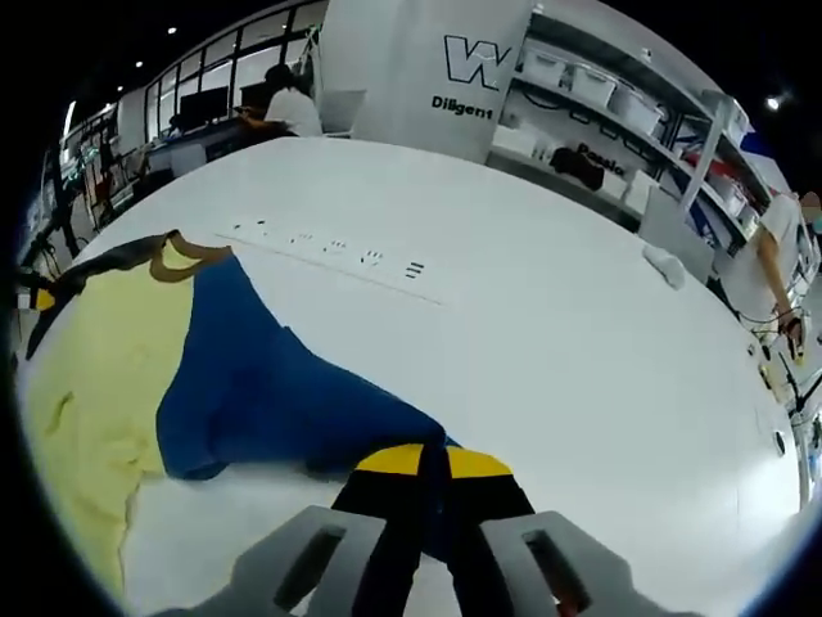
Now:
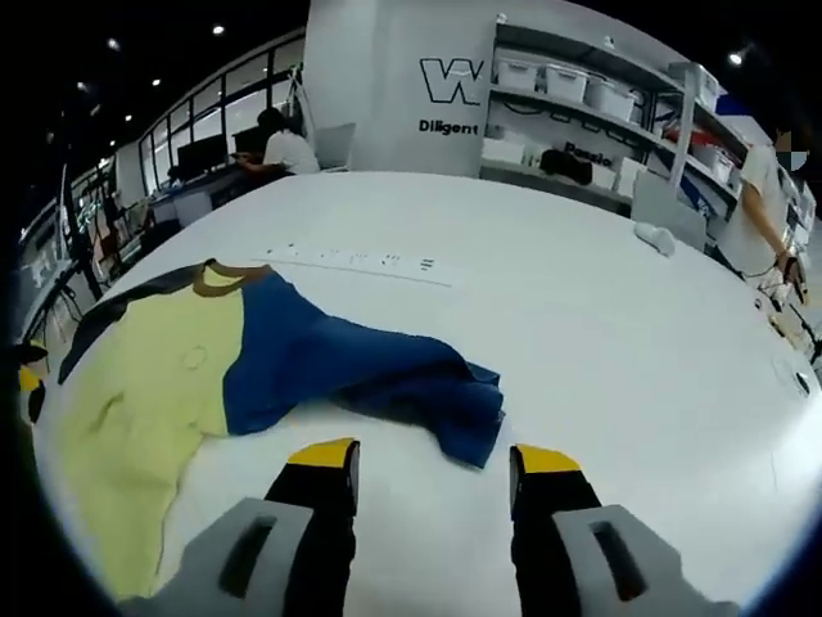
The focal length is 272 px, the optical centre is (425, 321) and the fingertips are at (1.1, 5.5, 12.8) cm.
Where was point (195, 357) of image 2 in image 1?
[139, 360]
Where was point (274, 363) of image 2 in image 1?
[213, 389]
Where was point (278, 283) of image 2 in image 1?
[234, 273]
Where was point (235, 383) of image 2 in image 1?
[172, 410]
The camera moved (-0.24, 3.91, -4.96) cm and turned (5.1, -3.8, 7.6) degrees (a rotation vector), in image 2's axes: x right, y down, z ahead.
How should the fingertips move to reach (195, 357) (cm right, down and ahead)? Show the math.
In image 1: (139, 360)
Lens distortion: too large to triangulate
Estimated depth ≈ 17.5 cm
Right of the camera ≈ -20.4 cm
Down from the camera ≈ 3.2 cm
From the fingertips = (right, down, depth) − fingertips = (-20.4, 3.2, 17.5) − (1.1, 5.5, 12.8) = (-21.5, -2.3, 4.7) cm
Would the fingertips close on that exact spot? no
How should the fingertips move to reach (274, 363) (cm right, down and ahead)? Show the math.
In image 1: (213, 389)
Lens distortion: too large to triangulate
Estimated depth ≈ 18.2 cm
Right of the camera ≈ -11.5 cm
Down from the camera ≈ 3.1 cm
From the fingertips = (right, down, depth) − fingertips = (-11.5, 3.1, 18.2) − (1.1, 5.5, 12.8) = (-12.6, -2.4, 5.4) cm
Would the fingertips close on that exact spot? no
